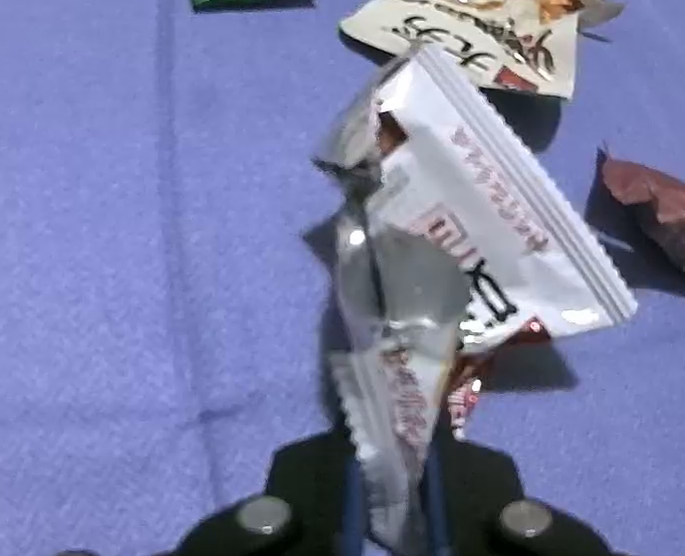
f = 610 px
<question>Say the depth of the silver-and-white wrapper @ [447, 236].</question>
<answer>Estimated at 12.0 centimetres.</answer>
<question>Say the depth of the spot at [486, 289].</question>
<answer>Estimated at 12.1 centimetres.</answer>
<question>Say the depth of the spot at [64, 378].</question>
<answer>Estimated at 11.0 centimetres.</answer>
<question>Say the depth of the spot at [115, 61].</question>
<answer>Estimated at 15.7 centimetres.</answer>
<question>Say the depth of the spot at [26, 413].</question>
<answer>Estimated at 10.4 centimetres.</answer>
